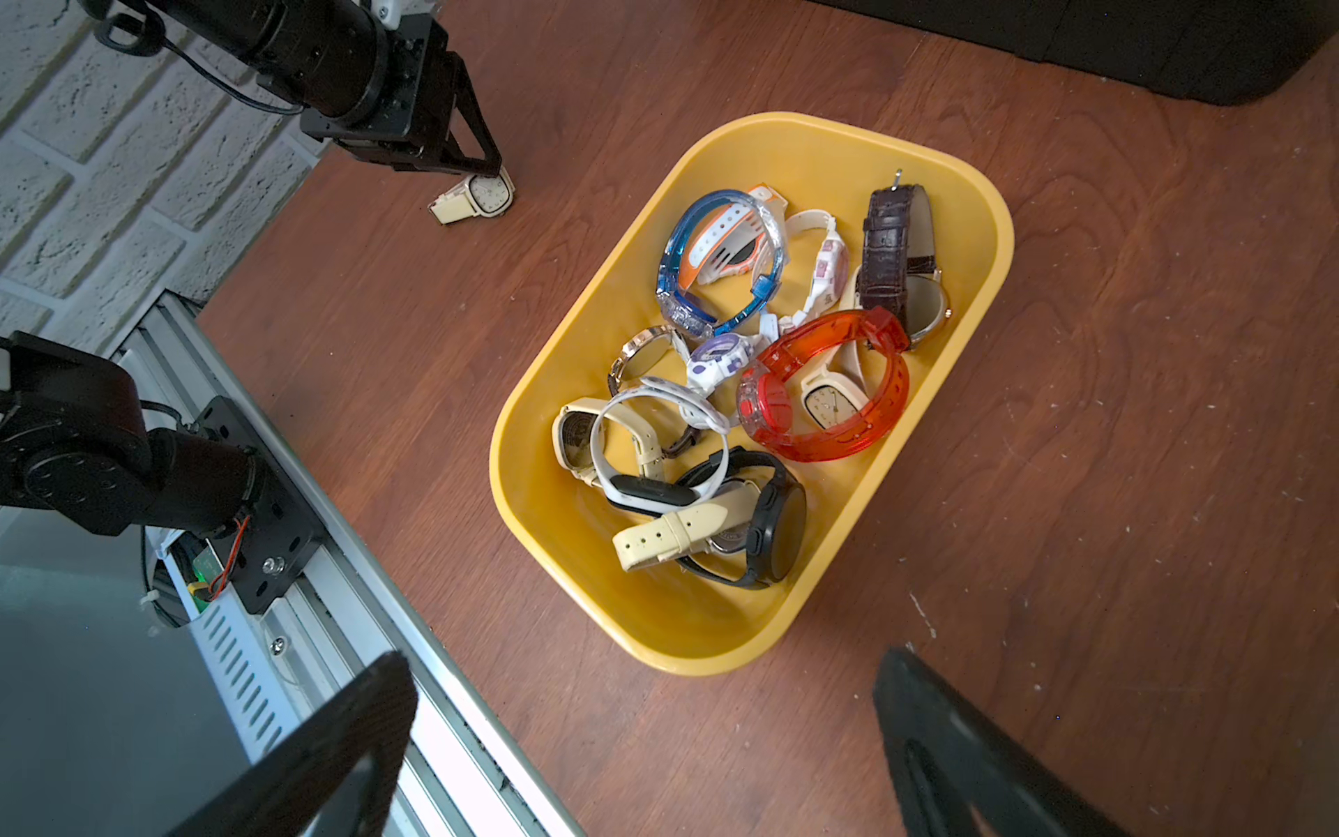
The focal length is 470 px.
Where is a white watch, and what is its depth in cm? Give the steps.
Position in the image: (481, 196)
Endpoints: (429, 208), (513, 189)
Size in pixels = √((513 - 429)² + (208 - 189)²) = 86 px
Actual size ≈ 7.3 cm
Distance from the camera = focal length · actual size / size in pixels = 470 · 7.3 / 86 = 39.9 cm
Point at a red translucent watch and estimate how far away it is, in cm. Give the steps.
Position in the image: (764, 399)
Endpoints: (746, 431), (900, 354)
Size in pixels = √((900 - 746)² + (431 - 354)²) = 172 px
Actual size ≈ 7.5 cm
Distance from the camera = focal length · actual size / size in pixels = 470 · 7.5 / 172 = 20.5 cm
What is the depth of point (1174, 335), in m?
0.219
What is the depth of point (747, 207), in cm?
25.6
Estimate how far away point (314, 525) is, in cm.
33.3
